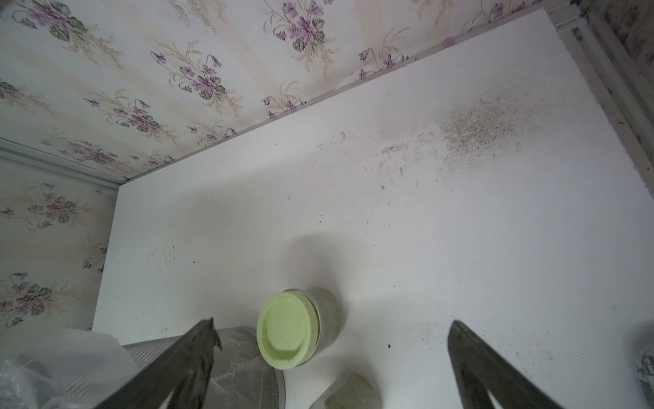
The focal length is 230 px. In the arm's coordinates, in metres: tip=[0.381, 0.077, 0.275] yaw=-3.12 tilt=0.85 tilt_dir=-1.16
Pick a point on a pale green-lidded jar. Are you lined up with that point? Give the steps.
Pale green-lidded jar: at (287, 330)
Going straight down, the gripper lands at: (404, 297)
Gap right in the image ~ -0.131 m
Gap up in the image ~ -0.035 m
Image right, in the arm's axes = (cos(yaw), sin(yaw)) = (cos(-3.12), sin(-3.12)) = (-1.000, -0.022)
Image up, in the arm's axes = (-sin(yaw), cos(yaw)) = (0.022, -1.000)
Move = gap right * image right + gap up * image up = -0.131 * (-1.000, -0.022) + (-0.035) * (0.022, -1.000) = (0.130, 0.038) m
Target = tip + move = (0.381, 0.077) + (0.130, 0.038) = (0.511, 0.115) m
Length of the move = sqrt(0.130**2 + 0.038**2) = 0.135 m
Lined up (within 0.02 m)? 0.135 >= 0.02, so no
